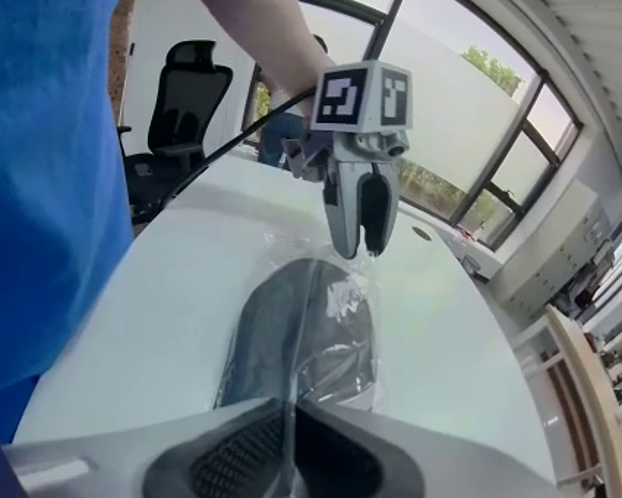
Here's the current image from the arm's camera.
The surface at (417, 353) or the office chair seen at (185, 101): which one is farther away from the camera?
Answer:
The office chair seen at (185, 101)
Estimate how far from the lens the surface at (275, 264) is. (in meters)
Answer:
0.25 m
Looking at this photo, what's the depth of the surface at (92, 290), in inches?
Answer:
5 in
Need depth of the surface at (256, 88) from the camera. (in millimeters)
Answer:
1910 mm
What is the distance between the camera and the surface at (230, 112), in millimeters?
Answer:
1903 mm
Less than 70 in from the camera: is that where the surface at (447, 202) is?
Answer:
No
